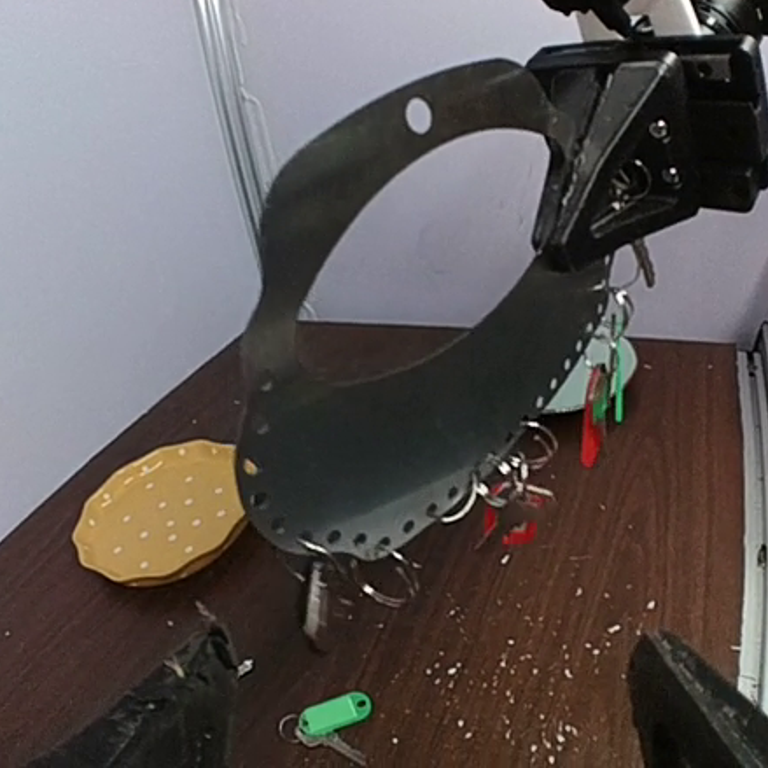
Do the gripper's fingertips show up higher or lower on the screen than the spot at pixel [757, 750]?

Higher

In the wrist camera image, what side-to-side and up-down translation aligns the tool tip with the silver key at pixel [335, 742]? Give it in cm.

Left: 6.1 centimetres / down: 25.6 centimetres

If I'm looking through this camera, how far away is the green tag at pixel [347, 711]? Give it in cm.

About 33.0 centimetres

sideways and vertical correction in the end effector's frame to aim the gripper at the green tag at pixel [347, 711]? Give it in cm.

Left: 5.5 centimetres / down: 25.2 centimetres

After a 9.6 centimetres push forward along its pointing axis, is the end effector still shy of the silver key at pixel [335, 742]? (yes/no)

Yes

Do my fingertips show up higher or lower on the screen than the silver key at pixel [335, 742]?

Higher

